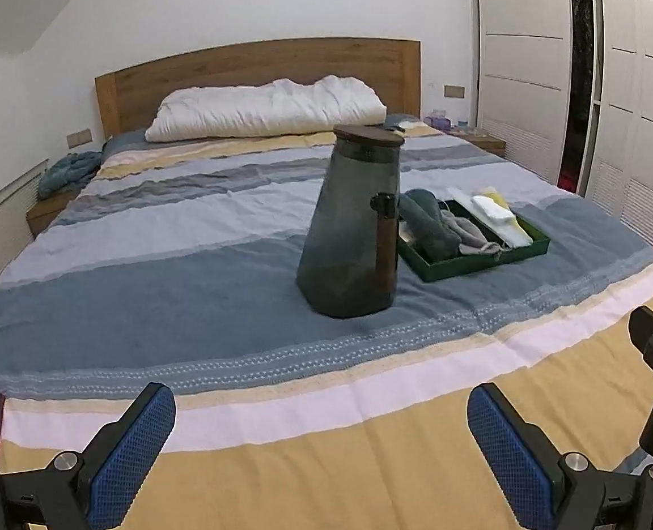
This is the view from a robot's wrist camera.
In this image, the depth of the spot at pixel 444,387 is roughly 1 ft.
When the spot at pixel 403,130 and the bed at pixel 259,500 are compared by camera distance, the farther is the spot at pixel 403,130.
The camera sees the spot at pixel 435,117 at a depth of 6 ft.
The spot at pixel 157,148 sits 4 ft from the camera.
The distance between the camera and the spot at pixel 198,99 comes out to 4 ft.
